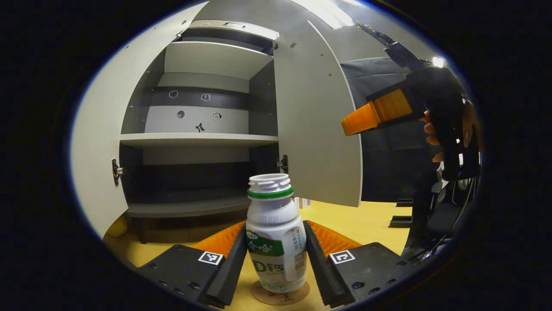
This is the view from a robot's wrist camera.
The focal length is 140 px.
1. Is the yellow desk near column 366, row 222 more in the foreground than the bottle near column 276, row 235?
no
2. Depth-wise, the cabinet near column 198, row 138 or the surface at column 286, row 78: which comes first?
the cabinet near column 198, row 138
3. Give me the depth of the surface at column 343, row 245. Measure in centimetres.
about 8 cm
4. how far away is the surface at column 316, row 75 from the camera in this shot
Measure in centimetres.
about 30 cm
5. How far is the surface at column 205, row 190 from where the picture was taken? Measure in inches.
about 20 in
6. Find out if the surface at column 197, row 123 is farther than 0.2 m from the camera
yes
